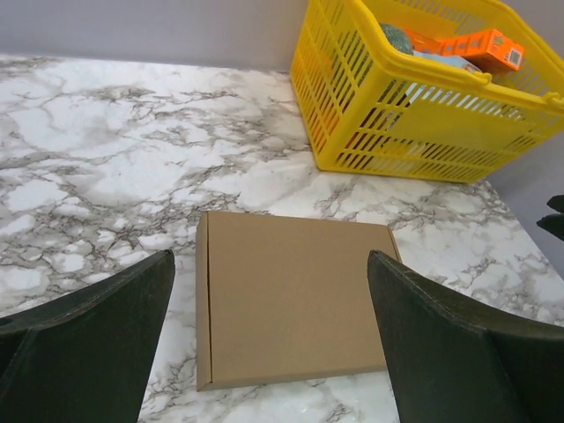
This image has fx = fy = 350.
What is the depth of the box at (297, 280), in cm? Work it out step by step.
Physical size ≈ 18.3 cm
Opposite edges: (297, 218), (297, 379)
Size in the image = 379 - 218 = 161 px
Distance = focal length · physical size / size in the image = 350 · 18.3 / 161 = 39.8 cm
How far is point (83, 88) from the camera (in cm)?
50.5
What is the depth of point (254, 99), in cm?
63.1
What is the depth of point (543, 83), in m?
0.624
